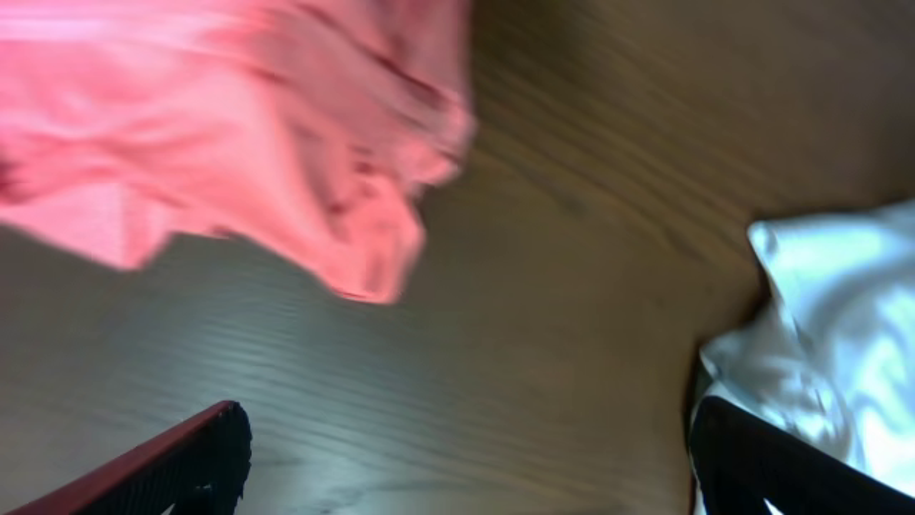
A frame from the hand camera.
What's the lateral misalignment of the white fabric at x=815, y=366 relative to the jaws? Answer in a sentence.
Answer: The lateral move that lines the hand up with the white fabric at x=815, y=366 is 9.0 inches to the right.
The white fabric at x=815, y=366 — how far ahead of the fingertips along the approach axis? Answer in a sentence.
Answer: The approach-axis offset between the TCP and the white fabric at x=815, y=366 is 6.5 inches.
